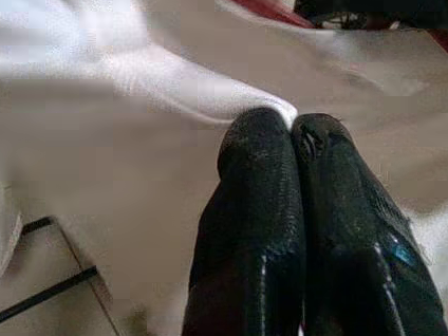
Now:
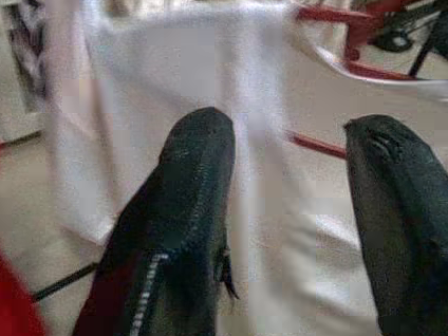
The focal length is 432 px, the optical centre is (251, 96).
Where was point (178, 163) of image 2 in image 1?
on the gripper
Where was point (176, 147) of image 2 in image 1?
on the gripper
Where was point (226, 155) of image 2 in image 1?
on the gripper
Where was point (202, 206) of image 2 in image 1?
on the gripper
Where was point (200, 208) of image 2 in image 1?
on the gripper
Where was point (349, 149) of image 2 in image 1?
on the gripper
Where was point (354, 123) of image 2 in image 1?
on the gripper
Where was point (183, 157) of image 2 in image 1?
on the gripper
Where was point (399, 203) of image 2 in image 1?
on the gripper
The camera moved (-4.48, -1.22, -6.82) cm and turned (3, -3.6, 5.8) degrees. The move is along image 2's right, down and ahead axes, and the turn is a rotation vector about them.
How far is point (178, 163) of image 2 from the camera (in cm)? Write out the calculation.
Same point in image 1: it moves with the camera, so can't triangulate
Estimated depth ≈ 7.4 cm
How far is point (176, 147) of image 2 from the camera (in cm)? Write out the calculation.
Same point in image 1: it moves with the camera, so can't triangulate
Estimated depth ≈ 7.9 cm
